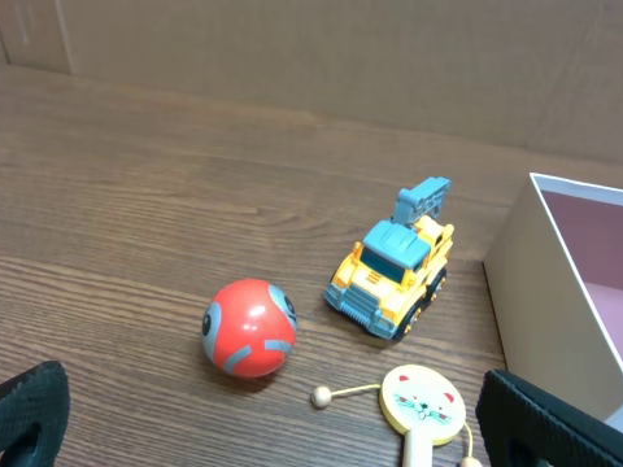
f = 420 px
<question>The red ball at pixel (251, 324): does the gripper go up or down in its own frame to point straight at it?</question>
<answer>It's down.</answer>
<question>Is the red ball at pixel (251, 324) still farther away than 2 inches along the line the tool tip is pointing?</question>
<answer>Yep.</answer>
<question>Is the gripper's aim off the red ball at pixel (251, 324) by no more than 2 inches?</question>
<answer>Nope.</answer>
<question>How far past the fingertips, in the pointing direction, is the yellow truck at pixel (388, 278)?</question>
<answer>Close to 6.7 inches.</answer>
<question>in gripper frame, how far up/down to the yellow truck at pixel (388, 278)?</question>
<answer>Shift 3.1 inches down.</answer>
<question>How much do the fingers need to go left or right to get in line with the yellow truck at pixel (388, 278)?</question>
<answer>Maybe 3.0 inches right.</answer>
